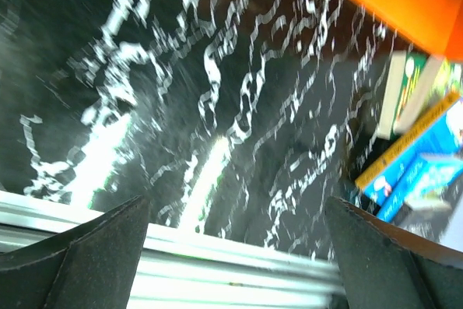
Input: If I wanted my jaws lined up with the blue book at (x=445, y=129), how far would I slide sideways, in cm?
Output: 31.3 cm right
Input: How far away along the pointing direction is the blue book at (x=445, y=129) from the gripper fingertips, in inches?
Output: around 10.0 in
